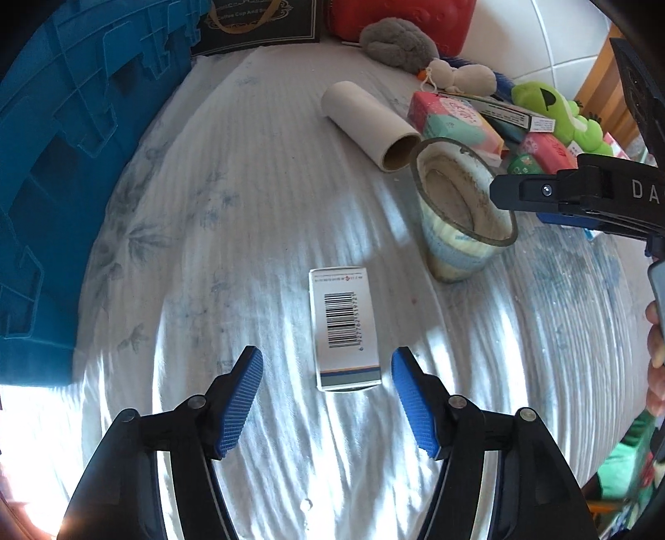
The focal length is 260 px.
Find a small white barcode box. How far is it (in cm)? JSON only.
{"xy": [340, 300], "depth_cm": 12.3}
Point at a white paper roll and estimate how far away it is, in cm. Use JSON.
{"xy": [386, 137], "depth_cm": 17.0}
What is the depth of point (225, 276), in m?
0.156
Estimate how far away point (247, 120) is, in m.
0.218
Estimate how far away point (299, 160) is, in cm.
19.6
